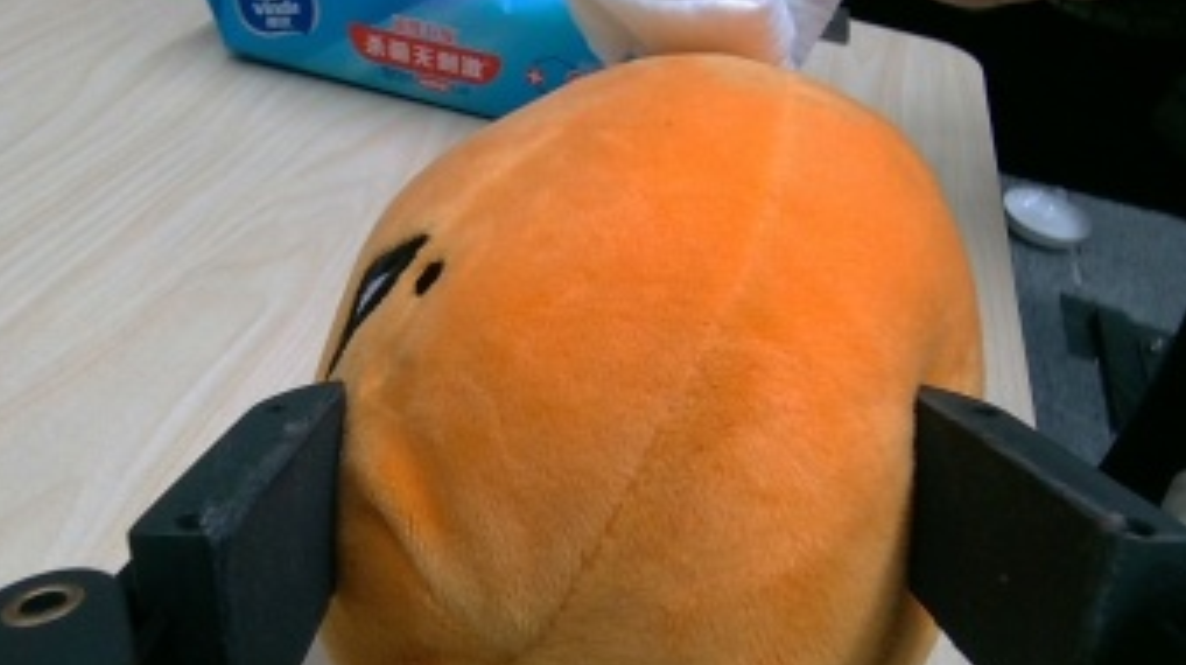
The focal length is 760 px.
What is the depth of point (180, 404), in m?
0.199
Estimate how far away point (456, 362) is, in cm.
7.4
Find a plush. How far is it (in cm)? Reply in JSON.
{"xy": [659, 309], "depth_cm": 7.1}
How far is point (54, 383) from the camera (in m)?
0.199
